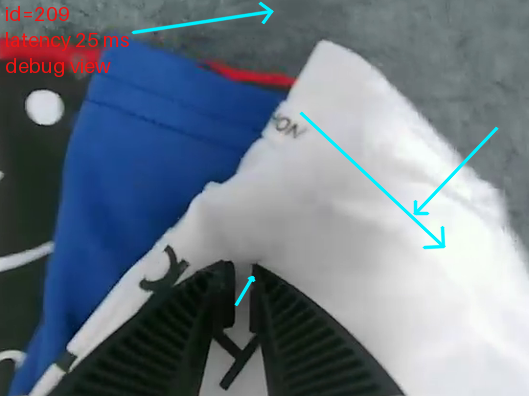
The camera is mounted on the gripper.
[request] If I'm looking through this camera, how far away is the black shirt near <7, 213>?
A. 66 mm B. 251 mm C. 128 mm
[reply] C.
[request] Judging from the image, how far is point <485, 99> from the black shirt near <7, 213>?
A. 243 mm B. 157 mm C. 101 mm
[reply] A.
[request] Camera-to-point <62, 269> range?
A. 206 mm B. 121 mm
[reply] B.
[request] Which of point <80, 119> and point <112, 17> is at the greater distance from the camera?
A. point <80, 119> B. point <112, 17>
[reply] B.
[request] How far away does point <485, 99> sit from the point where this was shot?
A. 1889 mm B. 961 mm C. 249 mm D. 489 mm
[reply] C.
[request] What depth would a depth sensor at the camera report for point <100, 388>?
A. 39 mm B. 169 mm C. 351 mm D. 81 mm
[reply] D.
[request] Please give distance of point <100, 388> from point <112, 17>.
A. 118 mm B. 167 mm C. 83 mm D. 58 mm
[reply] B.
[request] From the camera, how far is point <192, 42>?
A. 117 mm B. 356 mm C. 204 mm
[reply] C.
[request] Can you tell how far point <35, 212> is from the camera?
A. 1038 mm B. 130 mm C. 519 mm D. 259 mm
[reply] B.
